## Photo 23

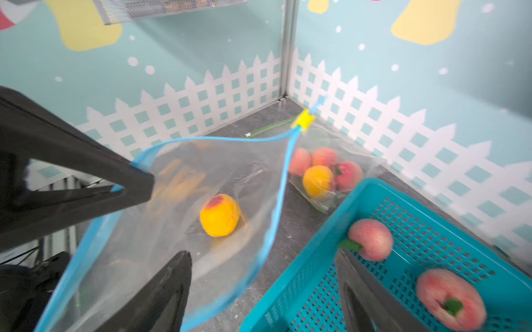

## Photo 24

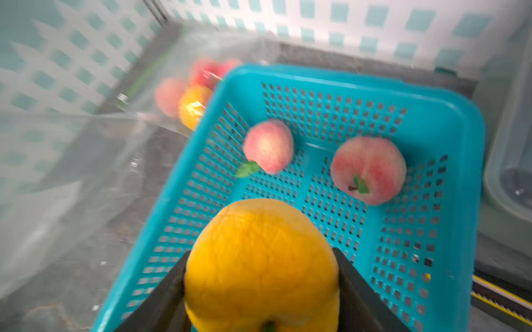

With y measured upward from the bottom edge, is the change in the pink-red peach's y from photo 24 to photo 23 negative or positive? negative
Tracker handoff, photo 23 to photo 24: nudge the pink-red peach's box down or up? up
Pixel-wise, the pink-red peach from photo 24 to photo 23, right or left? right
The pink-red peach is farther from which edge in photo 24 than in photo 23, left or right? right
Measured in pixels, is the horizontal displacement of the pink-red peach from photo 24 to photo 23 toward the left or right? right
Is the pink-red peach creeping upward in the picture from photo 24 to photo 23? no
